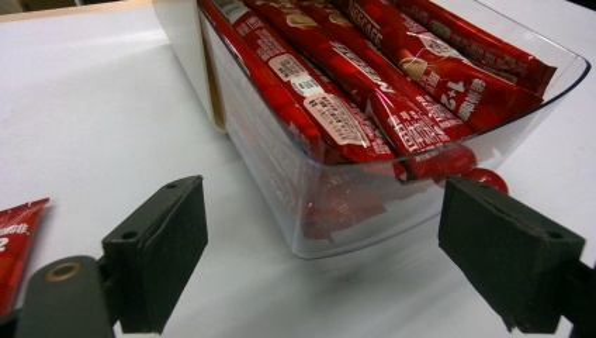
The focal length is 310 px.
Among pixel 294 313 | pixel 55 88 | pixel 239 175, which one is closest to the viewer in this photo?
pixel 294 313

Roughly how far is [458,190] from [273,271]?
0.084m

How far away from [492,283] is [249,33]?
133 millimetres

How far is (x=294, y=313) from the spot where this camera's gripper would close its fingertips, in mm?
53

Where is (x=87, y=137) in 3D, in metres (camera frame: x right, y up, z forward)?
(-0.128, 0.019, 0.185)

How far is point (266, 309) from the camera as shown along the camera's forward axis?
123 millimetres

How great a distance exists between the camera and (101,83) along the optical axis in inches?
8.75

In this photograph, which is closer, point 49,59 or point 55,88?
point 55,88

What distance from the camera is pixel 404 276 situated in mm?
135

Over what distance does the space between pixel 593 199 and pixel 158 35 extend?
0.341m

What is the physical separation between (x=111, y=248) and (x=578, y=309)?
0.095 metres

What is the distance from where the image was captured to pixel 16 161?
0.555 ft

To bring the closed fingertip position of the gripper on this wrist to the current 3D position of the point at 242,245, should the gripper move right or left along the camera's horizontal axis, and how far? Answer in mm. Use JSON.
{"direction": "left", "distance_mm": 35}

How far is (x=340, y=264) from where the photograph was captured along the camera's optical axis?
13.7 centimetres

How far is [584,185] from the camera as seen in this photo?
6.96 inches

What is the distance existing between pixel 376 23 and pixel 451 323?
0.144 meters

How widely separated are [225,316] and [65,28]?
306 mm

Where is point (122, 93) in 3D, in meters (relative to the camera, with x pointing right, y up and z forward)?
(-0.125, 0.054, 0.216)

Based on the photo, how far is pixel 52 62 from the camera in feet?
0.782

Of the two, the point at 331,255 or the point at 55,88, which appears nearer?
the point at 331,255

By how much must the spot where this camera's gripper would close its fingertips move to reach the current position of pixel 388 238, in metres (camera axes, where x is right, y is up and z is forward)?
(0.033, -0.025, 0.029)

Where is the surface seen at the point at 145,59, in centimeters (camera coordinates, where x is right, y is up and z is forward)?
(-12.4, 8.9, 24.7)

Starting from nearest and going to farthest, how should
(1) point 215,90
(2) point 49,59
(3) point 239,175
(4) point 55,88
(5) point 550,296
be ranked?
(5) point 550,296 → (1) point 215,90 → (3) point 239,175 → (4) point 55,88 → (2) point 49,59

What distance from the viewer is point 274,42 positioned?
0.137m

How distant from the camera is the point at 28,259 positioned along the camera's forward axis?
0.132 meters

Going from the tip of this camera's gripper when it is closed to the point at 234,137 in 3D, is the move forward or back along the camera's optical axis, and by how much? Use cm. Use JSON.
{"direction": "forward", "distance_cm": 4.2}

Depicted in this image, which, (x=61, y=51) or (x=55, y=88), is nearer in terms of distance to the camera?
(x=55, y=88)
